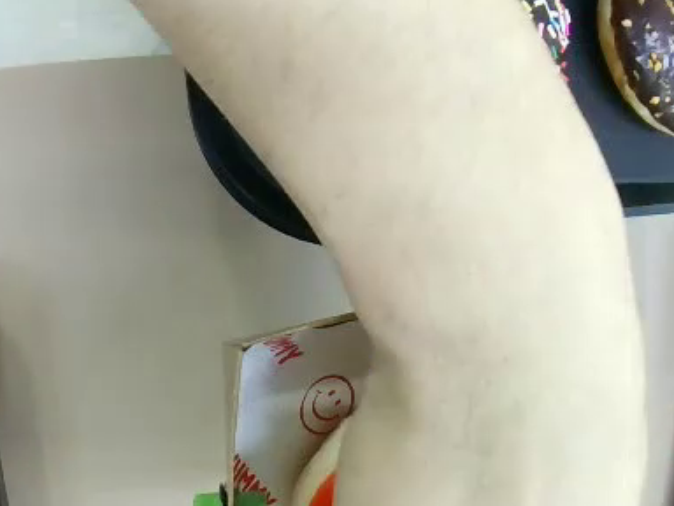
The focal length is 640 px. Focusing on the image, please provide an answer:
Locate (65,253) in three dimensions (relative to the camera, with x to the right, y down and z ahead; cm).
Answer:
(-13.9, -0.2, 30.7)

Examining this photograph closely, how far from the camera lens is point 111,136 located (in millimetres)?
311

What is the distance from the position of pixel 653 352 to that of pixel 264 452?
37.1 cm

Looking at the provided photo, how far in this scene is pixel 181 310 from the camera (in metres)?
0.325

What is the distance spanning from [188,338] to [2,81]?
17.1 cm

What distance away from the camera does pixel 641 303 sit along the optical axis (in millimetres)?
415

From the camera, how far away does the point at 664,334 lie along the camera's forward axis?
1.392 ft

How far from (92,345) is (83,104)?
0.127m

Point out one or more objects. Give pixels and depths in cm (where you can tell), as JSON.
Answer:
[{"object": "red donut", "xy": [322, 494], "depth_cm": 15.8}, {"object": "box wall", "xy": [232, 408]}]

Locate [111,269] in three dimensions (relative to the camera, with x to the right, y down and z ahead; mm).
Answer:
(-116, 7, 314)

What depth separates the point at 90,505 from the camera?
0.315 metres

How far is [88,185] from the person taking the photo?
30.9 cm

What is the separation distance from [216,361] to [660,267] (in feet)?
1.036

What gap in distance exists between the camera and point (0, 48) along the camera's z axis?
29.2 cm

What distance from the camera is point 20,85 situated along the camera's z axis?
11.67 inches
